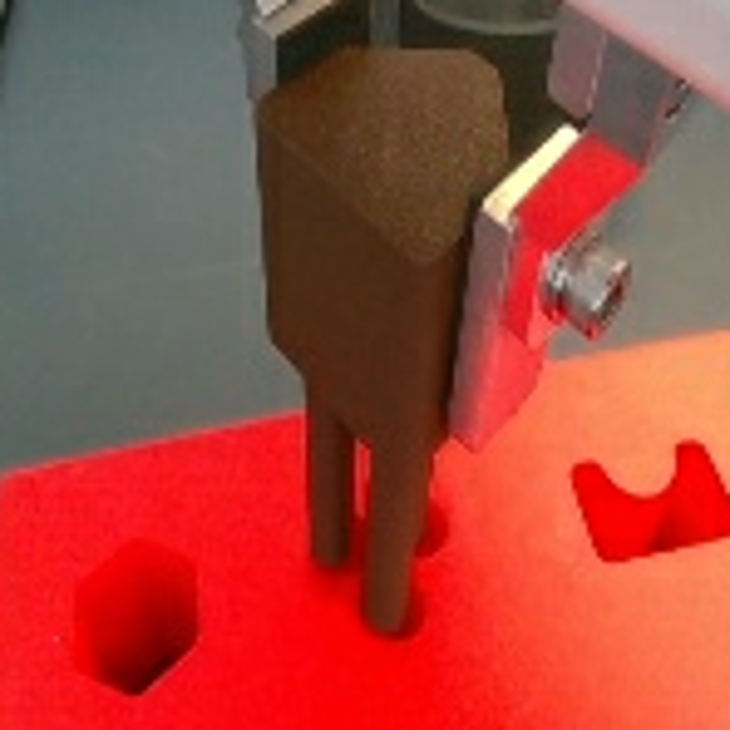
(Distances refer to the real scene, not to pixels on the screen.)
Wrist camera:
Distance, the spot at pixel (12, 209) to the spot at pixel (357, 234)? ~11.7 inches
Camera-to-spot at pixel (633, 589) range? ~7.8 inches
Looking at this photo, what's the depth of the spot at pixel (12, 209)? ~14.5 inches
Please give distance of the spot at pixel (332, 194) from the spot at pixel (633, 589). ~4.8 inches
